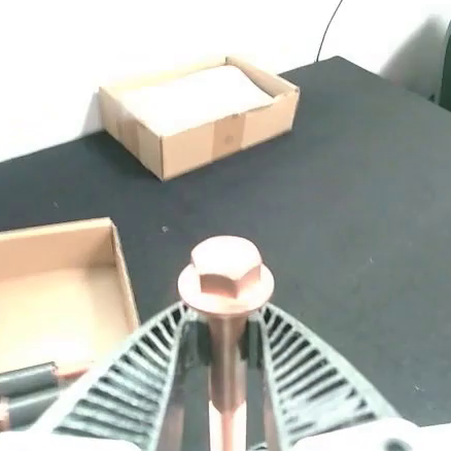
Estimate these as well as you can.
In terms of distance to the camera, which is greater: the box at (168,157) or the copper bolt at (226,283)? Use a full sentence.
When the box at (168,157) and the copper bolt at (226,283) are compared by camera distance, the farther is the box.
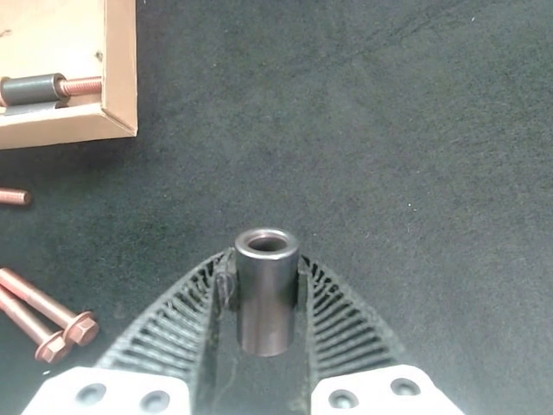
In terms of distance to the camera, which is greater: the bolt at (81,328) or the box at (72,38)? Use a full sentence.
When the bolt at (81,328) and the box at (72,38) are compared by camera distance, the farther is the box.
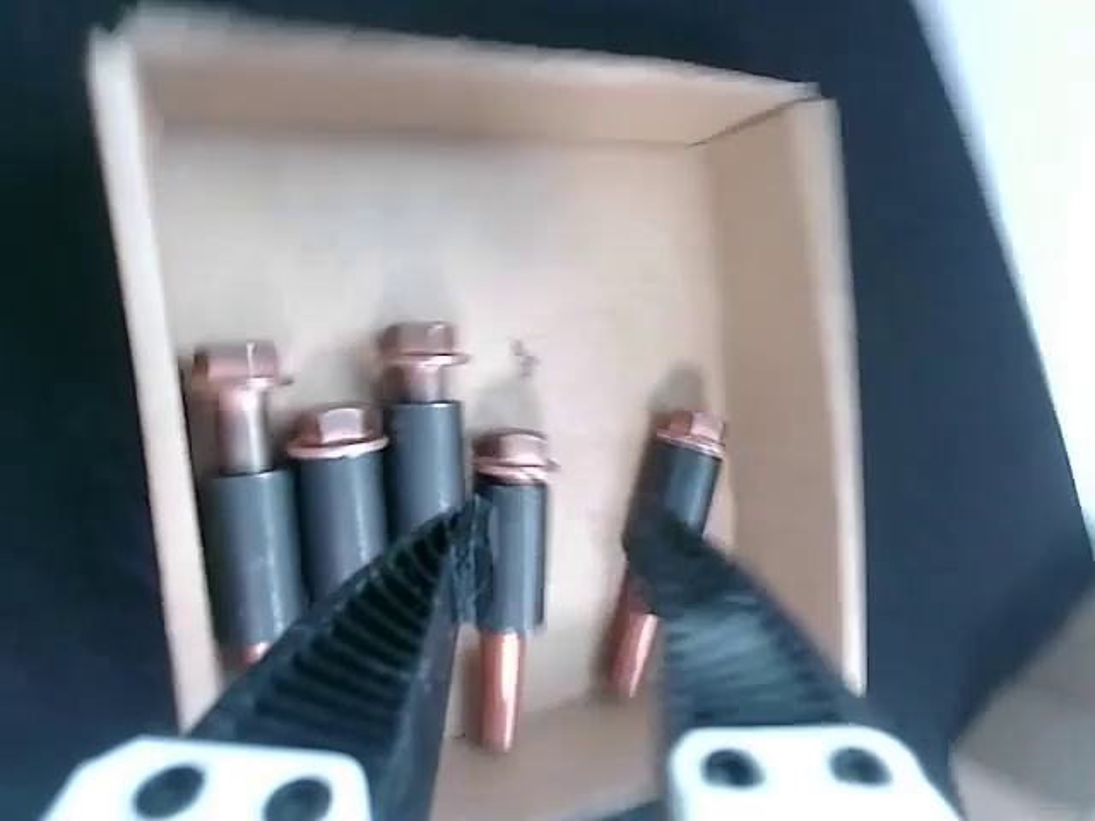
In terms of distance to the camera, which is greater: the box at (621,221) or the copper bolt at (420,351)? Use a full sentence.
When the box at (621,221) and the copper bolt at (420,351) are compared by camera distance, the farther is the box.
